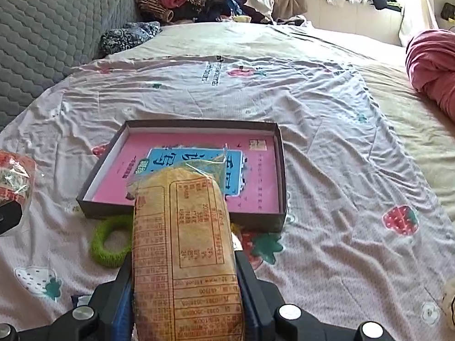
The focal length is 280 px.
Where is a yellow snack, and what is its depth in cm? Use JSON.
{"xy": [188, 311], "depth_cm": 8.7}
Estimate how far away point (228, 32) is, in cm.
128.3
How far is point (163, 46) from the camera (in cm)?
115.9
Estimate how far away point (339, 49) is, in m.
1.023
